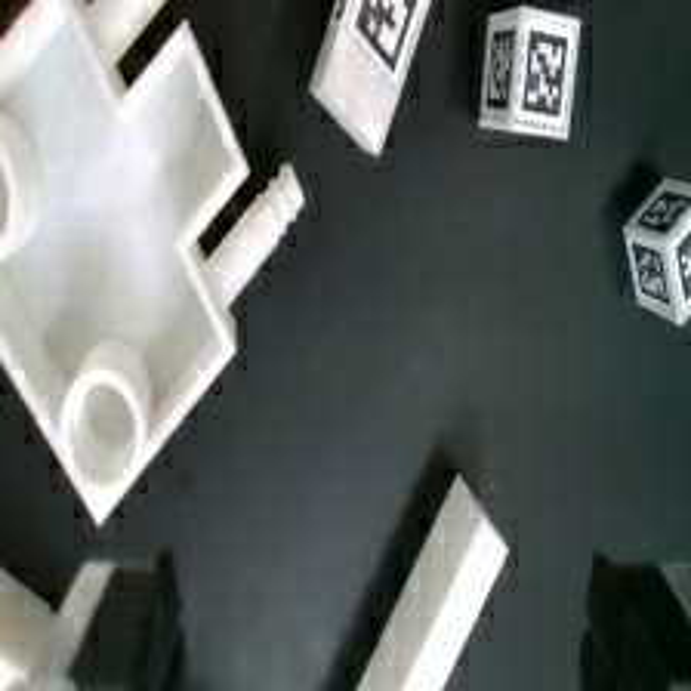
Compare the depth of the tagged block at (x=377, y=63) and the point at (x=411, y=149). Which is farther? The point at (x=411, y=149)
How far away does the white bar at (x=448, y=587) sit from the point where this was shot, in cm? About 25.5 centimeters
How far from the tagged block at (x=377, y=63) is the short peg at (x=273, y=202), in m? About 0.056 meters
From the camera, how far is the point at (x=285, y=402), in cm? About 24.8 centimeters
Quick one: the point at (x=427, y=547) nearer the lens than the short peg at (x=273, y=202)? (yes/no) No
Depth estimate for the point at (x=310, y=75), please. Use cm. About 22.7 centimeters
